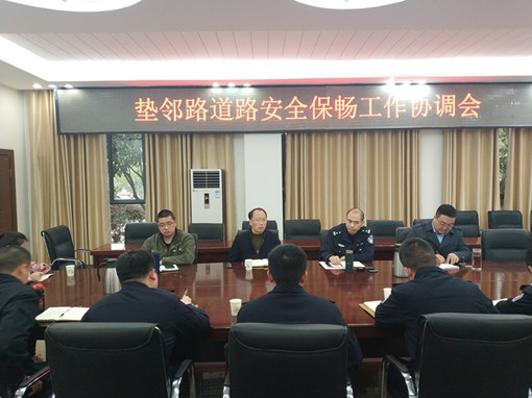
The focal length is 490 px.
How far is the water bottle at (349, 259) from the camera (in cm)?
399.4
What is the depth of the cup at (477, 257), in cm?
401.5
